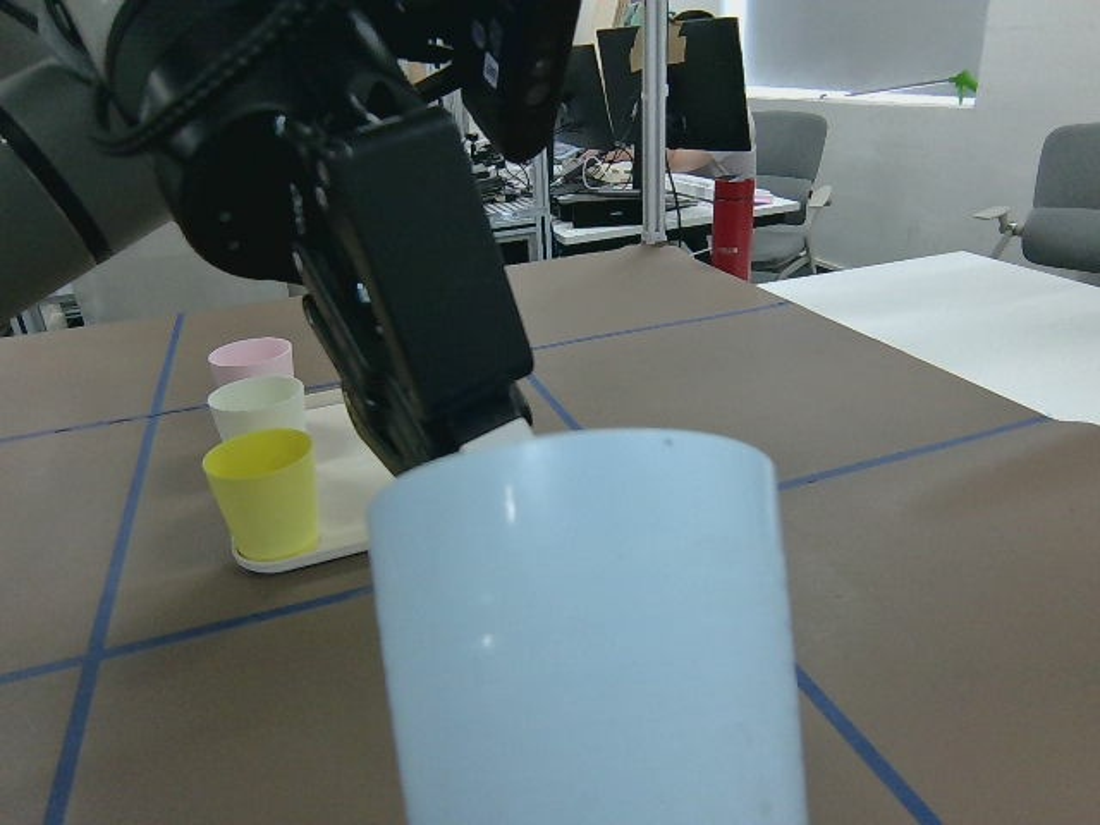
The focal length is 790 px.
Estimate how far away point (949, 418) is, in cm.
74.2
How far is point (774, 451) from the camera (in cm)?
71.0
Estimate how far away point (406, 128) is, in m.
0.18
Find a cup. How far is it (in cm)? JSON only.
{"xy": [581, 585], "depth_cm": 12.7}
